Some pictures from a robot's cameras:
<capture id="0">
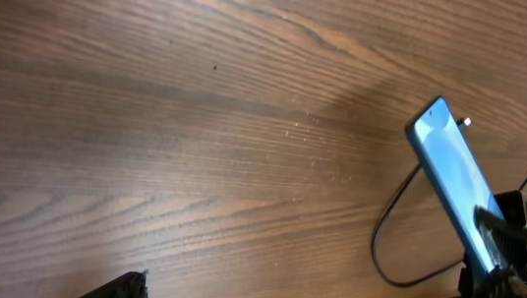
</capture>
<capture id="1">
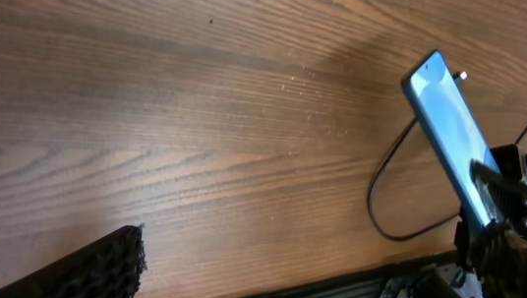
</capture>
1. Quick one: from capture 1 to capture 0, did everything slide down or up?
down
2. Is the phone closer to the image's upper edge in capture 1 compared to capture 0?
yes
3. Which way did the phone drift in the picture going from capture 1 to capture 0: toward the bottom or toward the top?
toward the bottom
